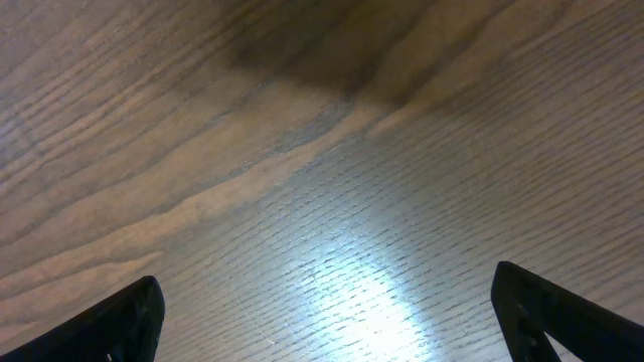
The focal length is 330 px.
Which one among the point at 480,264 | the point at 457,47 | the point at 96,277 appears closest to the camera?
the point at 457,47

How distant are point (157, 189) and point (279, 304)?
0.317 ft

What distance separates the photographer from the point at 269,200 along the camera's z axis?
18.0cm

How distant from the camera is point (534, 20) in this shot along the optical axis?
152 millimetres

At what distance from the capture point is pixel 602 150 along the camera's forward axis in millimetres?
161

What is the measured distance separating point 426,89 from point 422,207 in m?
0.061

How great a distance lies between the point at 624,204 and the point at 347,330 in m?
0.161

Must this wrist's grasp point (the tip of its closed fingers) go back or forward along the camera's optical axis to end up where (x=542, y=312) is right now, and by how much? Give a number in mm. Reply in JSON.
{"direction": "back", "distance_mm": 22}

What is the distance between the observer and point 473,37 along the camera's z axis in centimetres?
15.6

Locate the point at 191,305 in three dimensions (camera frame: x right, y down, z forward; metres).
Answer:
(-0.078, 0.077, 0.198)

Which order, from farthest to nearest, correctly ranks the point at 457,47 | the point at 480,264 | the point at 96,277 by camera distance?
1. the point at 96,277
2. the point at 480,264
3. the point at 457,47

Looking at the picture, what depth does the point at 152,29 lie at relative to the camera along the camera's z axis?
6.59 inches

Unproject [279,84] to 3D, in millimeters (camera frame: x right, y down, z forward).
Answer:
(-20, -49, 168)

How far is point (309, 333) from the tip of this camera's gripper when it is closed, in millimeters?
115

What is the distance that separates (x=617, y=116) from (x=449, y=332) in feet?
0.463

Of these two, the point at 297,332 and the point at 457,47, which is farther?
the point at 297,332

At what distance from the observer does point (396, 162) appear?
0.171m

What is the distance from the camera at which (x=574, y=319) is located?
0.211 feet

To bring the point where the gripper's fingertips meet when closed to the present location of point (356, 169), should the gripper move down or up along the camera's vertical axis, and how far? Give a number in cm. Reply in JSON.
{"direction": "up", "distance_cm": 4.0}

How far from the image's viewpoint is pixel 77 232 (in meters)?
0.194

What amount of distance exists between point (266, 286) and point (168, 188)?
3.12 inches

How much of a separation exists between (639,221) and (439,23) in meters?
0.144

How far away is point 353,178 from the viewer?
0.174m

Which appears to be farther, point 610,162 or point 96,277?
point 96,277

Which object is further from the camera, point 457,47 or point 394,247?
point 394,247

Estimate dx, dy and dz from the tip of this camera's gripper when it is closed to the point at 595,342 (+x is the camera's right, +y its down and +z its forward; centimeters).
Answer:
(5.1, -0.5, -3.5)

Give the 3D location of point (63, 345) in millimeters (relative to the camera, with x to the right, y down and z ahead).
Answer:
(-47, 31, 60)
